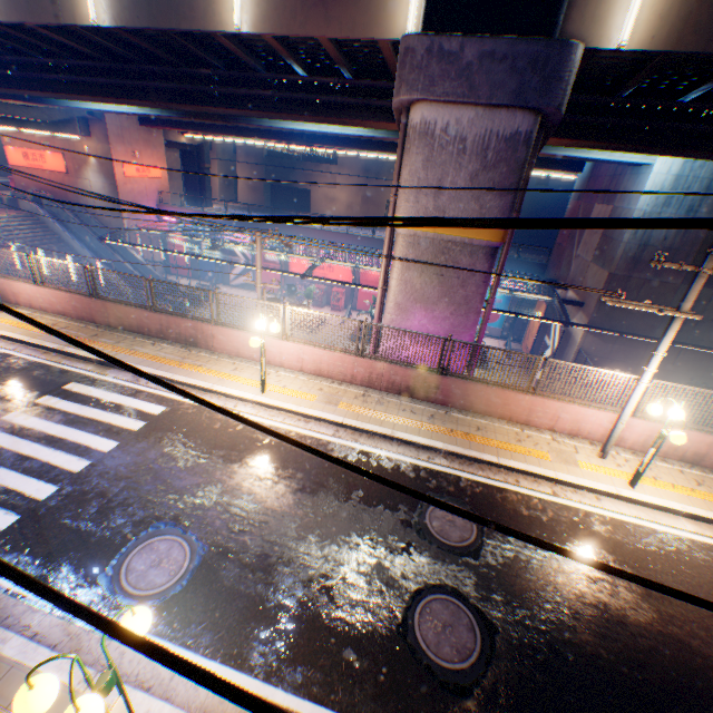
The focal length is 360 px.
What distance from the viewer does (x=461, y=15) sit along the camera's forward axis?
8.34m

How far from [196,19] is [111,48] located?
5.23 metres

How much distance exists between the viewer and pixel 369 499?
25.6 ft

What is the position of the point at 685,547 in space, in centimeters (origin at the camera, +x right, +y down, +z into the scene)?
(699, 406, 757)

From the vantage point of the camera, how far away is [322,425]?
32.4 ft

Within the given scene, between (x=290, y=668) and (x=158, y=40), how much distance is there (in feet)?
59.7

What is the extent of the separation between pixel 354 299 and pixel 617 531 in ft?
96.5

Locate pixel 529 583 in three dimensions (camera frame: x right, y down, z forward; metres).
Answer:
(3.16, 4.14, 6.51)

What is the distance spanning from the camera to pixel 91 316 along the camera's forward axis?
43.8 feet

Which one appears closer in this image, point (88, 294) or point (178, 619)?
point (178, 619)

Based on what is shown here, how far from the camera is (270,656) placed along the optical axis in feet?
16.8

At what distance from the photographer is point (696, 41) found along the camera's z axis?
8.06 meters

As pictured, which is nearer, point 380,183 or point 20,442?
point 20,442

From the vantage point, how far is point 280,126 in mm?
19266

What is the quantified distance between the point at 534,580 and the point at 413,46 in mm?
12115

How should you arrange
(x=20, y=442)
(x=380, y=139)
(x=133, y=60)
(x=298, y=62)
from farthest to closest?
(x=380, y=139) → (x=133, y=60) → (x=298, y=62) → (x=20, y=442)

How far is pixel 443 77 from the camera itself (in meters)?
8.85

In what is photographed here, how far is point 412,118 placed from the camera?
9531mm

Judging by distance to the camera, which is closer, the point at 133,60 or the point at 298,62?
the point at 298,62

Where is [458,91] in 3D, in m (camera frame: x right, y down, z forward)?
(2.54, -6.60, 8.90)

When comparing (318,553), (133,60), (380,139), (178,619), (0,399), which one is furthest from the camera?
(380,139)

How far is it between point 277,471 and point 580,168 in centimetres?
2964

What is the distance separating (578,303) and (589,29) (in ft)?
48.1
